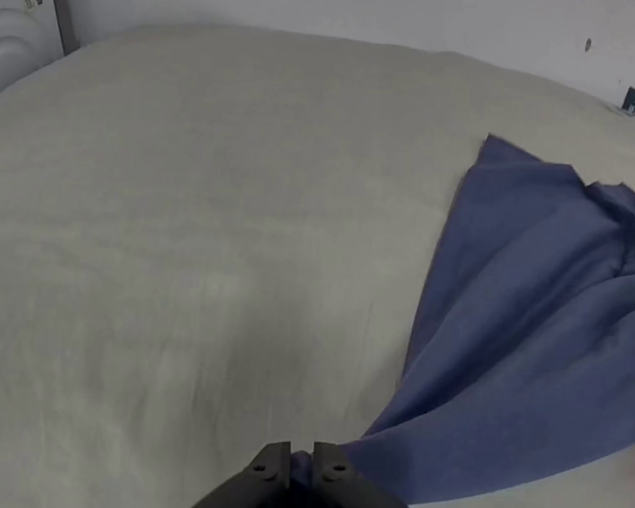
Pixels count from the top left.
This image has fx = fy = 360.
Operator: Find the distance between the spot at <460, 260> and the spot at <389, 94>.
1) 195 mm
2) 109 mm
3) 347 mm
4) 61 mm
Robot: 3
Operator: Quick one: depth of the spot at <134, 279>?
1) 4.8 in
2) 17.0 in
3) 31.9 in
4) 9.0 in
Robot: 4
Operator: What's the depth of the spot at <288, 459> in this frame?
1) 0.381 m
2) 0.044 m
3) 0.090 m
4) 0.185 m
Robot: 3
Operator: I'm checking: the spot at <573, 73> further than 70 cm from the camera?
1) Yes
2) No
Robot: 1
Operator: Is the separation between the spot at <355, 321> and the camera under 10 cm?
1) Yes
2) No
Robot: 2
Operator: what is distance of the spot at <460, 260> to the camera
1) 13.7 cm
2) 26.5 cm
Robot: 2
